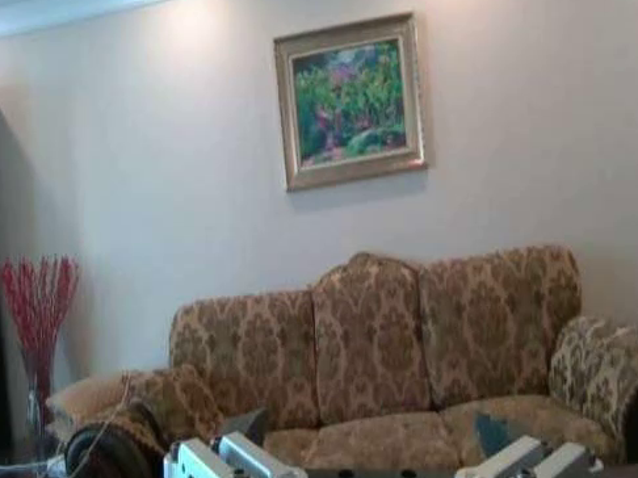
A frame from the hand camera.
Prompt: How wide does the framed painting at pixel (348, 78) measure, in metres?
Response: 0.775 metres.

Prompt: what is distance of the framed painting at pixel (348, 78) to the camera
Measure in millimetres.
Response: 2404 millimetres.

